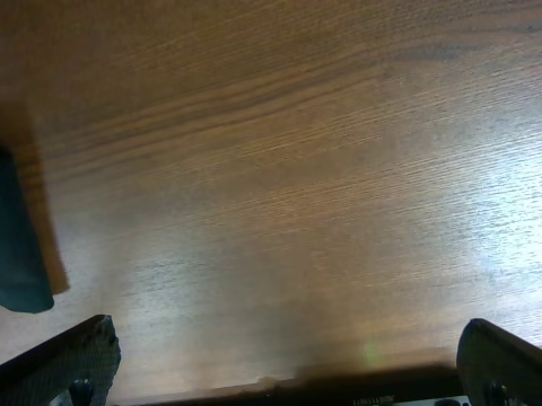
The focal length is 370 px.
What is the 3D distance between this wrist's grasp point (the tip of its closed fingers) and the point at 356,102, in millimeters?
208

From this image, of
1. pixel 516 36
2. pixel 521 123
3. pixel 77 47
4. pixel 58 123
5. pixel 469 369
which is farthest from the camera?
pixel 58 123

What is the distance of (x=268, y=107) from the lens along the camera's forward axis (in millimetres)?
275

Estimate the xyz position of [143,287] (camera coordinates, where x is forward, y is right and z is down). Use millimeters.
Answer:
(382, -130, 86)

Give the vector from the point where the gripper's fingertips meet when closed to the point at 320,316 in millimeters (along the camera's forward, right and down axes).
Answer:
(272, 45, 79)

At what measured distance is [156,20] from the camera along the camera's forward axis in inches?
10.13

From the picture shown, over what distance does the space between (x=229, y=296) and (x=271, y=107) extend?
195 mm

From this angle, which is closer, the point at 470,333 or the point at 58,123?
the point at 470,333

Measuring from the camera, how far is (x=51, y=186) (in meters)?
0.34

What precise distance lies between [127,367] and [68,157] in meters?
0.27

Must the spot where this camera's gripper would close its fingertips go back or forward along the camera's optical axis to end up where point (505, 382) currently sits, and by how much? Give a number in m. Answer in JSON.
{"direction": "back", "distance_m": 0.020}

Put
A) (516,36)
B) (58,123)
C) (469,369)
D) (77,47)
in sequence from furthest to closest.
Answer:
1. (58,123)
2. (77,47)
3. (516,36)
4. (469,369)

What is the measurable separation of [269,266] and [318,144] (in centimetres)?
12.8

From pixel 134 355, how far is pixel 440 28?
45.0cm

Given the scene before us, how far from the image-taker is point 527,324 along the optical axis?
1.099 ft

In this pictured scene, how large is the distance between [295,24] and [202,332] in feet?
1.04

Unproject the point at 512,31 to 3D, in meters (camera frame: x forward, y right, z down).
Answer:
(0.227, 0.156, -0.111)

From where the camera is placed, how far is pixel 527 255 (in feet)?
0.99

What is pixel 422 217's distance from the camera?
298 millimetres

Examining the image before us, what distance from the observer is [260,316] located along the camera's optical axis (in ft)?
1.24

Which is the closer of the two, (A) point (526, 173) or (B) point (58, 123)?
(A) point (526, 173)

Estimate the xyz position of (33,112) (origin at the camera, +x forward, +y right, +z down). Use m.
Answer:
(0.305, -0.193, -0.074)

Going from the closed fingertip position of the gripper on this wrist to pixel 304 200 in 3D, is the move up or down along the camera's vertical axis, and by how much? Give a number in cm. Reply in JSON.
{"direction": "up", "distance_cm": 3.7}

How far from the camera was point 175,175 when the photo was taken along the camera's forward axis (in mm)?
313

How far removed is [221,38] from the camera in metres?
0.26

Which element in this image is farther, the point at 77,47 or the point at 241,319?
the point at 241,319

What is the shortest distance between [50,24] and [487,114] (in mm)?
321
